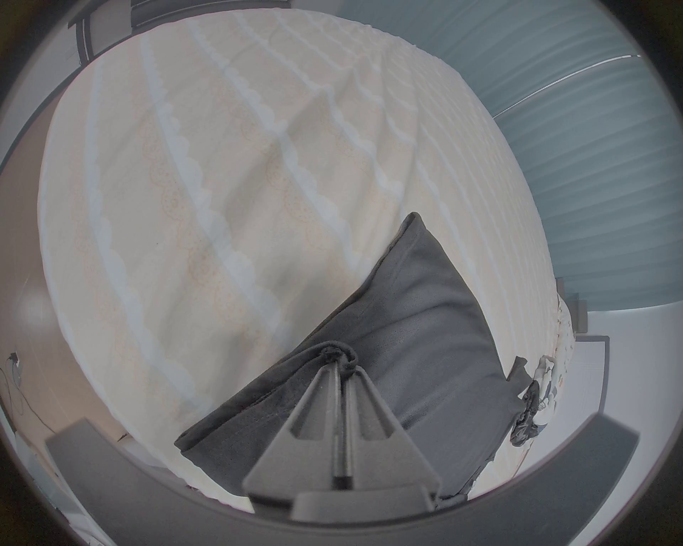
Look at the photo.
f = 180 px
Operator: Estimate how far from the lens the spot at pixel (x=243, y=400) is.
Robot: Approximately 3.7 in.
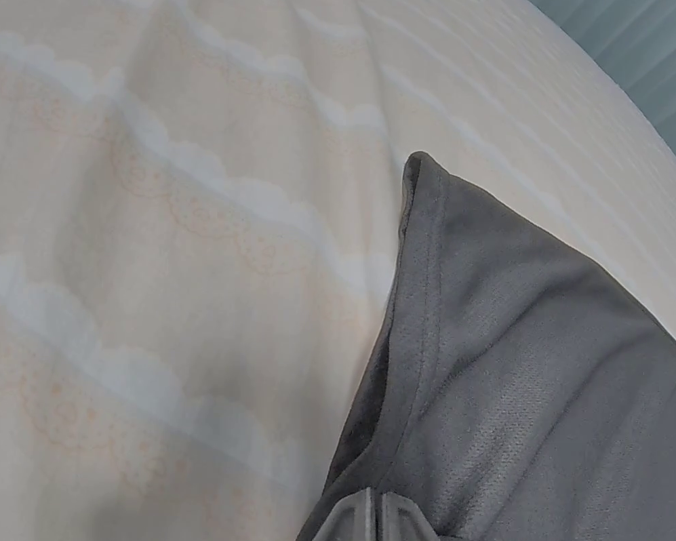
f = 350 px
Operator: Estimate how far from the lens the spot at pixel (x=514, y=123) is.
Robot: Approximately 10.6 in.
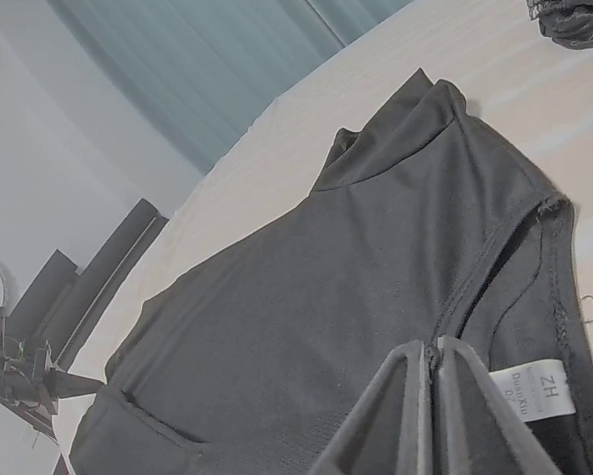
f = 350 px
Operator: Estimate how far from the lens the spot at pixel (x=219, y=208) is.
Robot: Approximately 28.6 in.
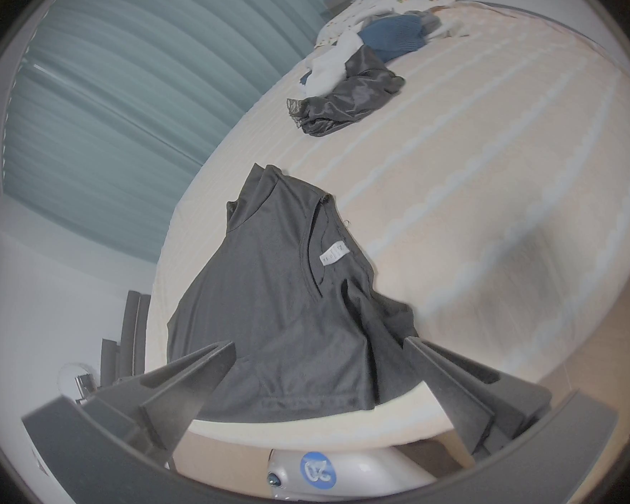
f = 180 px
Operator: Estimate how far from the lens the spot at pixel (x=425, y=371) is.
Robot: Approximately 2.7 in.
